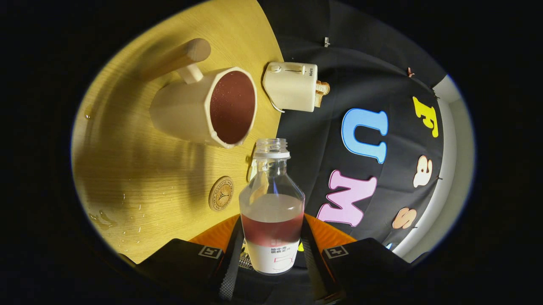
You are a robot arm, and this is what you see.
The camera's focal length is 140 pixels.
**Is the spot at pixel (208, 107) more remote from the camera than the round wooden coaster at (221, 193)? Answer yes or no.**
No

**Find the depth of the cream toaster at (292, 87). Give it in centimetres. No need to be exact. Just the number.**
35

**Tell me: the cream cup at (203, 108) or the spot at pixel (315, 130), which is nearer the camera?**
cream cup at (203, 108)

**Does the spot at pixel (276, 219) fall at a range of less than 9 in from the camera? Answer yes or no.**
Yes

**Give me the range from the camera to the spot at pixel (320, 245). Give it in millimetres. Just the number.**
78

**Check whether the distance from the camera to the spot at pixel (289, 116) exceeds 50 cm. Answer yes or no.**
Yes

